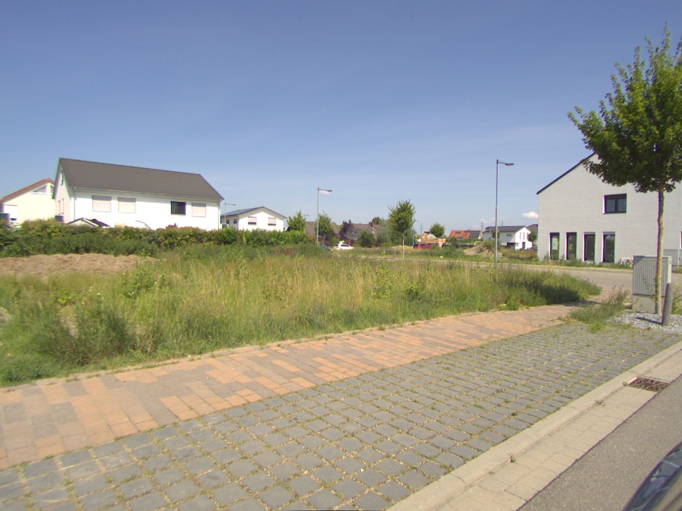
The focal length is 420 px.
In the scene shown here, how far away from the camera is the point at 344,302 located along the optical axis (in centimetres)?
812

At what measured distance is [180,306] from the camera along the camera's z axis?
20.6 feet

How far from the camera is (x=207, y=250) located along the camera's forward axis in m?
29.4

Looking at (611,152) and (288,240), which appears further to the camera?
(288,240)

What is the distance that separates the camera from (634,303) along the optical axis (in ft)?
36.0

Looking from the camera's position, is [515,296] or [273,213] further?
[273,213]

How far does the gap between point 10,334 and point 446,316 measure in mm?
7284

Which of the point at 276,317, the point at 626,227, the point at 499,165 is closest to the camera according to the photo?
the point at 276,317

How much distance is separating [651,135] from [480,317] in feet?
17.4

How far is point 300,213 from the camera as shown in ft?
187

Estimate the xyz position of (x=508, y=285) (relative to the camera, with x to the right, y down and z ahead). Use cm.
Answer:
(445, 78, 1135)

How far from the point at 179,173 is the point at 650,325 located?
48.2m

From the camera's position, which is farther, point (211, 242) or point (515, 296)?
point (211, 242)

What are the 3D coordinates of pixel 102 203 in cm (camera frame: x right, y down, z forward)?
(-2203, -464, 3866)

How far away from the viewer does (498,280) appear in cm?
1208

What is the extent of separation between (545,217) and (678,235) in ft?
30.9

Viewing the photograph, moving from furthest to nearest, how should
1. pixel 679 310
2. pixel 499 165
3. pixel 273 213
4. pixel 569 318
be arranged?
1. pixel 273 213
2. pixel 499 165
3. pixel 679 310
4. pixel 569 318

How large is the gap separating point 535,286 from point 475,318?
4.20m

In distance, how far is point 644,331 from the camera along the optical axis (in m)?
8.00

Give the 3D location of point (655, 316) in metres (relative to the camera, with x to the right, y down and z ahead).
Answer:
(6.72, 1.26, 9.17)

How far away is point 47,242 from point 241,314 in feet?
80.7

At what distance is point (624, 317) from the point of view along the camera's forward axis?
9.02m

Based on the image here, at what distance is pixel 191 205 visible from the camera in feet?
144
